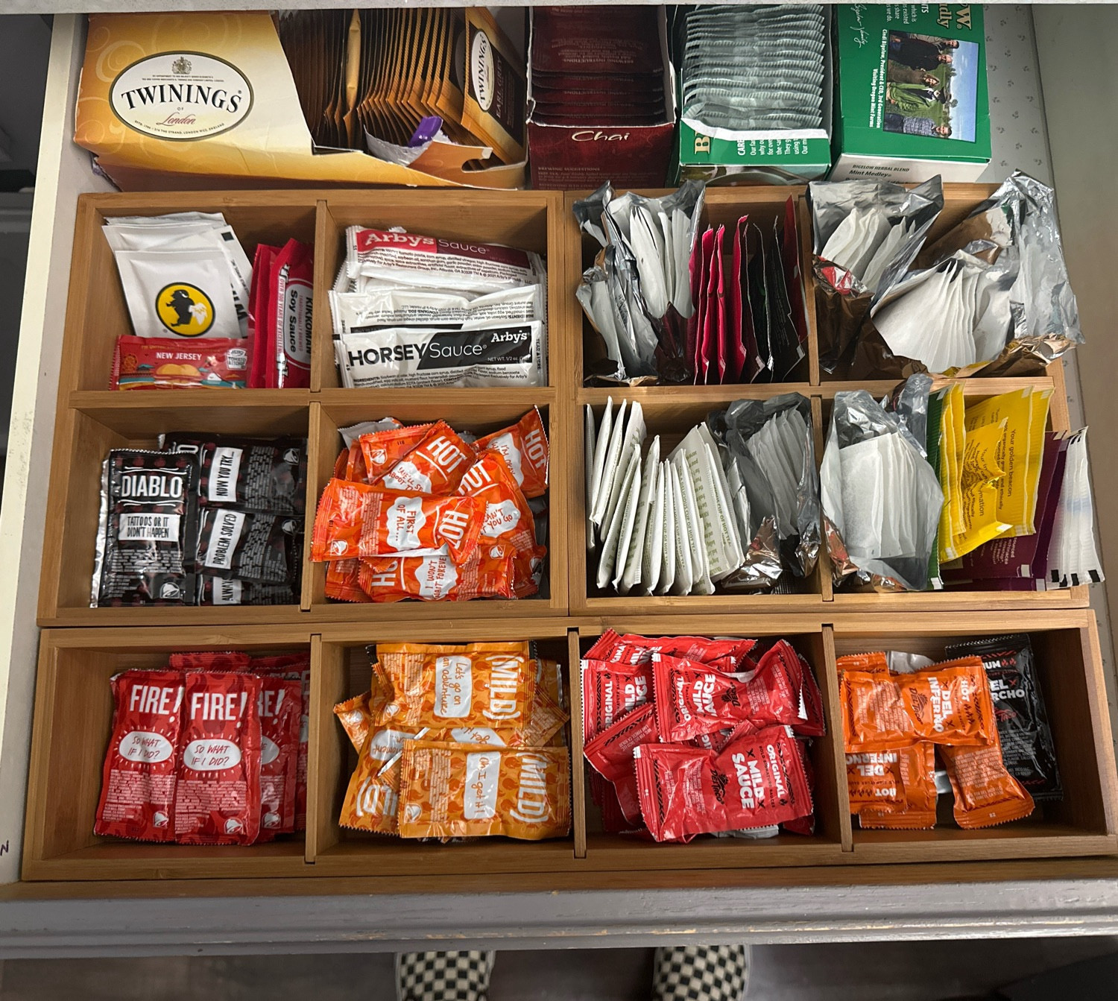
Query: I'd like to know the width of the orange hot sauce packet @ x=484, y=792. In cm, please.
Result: about 3.8 cm
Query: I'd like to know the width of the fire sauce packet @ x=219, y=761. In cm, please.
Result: about 3.7 cm
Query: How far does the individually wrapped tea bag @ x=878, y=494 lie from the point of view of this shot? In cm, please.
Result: about 45.0 cm
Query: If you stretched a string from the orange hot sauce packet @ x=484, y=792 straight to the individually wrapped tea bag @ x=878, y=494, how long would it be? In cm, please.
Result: about 21.5 cm
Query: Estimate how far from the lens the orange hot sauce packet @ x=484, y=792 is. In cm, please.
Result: about 45.7 cm
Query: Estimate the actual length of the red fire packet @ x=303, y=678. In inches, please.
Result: about 3.3 in
